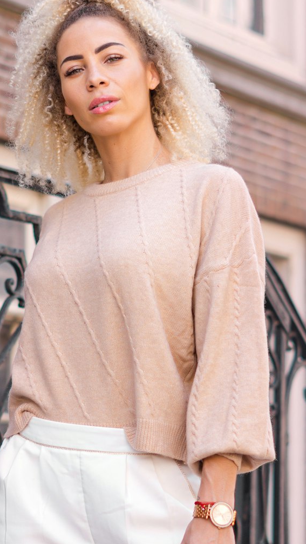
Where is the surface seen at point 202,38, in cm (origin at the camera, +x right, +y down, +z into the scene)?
(32, -152, 789)

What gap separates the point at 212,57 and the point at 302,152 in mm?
1141

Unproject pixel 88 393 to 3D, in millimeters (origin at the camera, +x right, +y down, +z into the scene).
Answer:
(-123, 233, 2301)

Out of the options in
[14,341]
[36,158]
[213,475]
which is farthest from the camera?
[14,341]

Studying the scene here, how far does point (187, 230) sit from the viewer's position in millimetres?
2301

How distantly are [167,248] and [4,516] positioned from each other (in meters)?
0.60

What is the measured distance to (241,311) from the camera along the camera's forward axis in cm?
223

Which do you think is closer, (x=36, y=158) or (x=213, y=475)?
(x=213, y=475)

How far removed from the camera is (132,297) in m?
2.27

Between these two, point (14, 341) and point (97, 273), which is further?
point (14, 341)

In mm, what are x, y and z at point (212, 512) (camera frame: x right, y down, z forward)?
(106, 423, 2107)

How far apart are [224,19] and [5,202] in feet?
17.0

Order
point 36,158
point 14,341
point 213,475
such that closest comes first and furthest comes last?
point 213,475
point 36,158
point 14,341

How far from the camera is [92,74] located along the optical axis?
2405 mm

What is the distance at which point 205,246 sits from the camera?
89.8 inches

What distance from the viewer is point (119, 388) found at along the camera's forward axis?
2287 millimetres

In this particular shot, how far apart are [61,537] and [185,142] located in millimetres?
882

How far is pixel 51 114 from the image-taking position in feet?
8.82

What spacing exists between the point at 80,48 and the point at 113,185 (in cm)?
28

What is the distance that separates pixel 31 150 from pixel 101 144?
306 mm

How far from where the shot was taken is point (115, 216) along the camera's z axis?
239cm

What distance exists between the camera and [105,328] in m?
2.30

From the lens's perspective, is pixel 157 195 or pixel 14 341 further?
pixel 14 341
